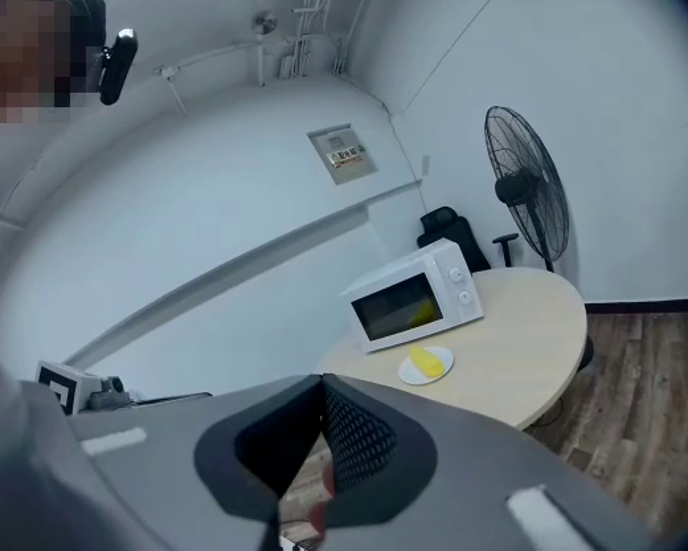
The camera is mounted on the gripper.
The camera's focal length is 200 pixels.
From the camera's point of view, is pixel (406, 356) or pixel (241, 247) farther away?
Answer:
Pixel (241, 247).
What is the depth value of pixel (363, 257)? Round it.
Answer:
Approx. 1.7 m.
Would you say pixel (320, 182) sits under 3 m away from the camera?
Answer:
Yes.
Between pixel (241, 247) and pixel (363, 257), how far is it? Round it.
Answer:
Approx. 1.0 m.
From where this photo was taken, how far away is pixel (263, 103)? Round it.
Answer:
Approx. 1.4 m.
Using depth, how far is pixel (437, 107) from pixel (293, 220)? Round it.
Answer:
Approx. 1.5 m.
